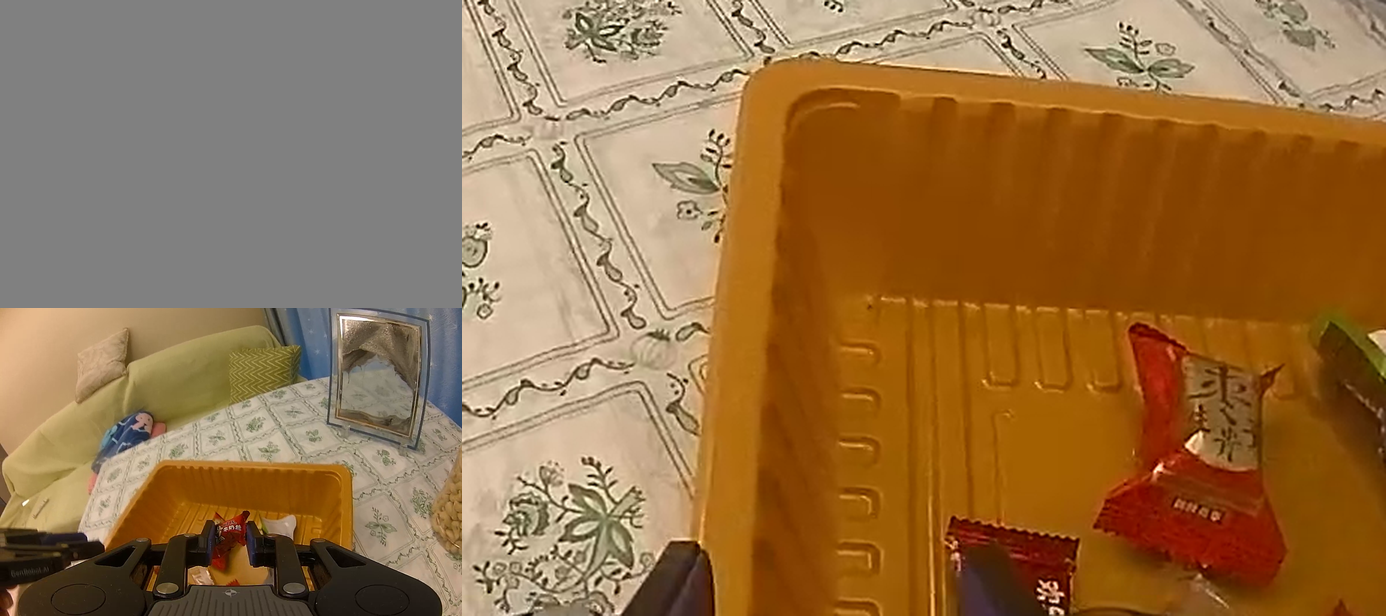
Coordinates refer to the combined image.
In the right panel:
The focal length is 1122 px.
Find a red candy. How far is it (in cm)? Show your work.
Position in the image: (1193, 467)
Endpoints: (1184, 566), (1222, 362)
Size in pixels = √((1222 - 1184)² + (566 - 362)²) = 208 px
Real size ≈ 5.3 cm
Depth = focal length × real size / size in pixels = 1122 × 5.3 / 208 = 28.6 cm
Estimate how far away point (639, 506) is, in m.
0.277
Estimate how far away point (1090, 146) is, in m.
0.300
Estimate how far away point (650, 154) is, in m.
0.359
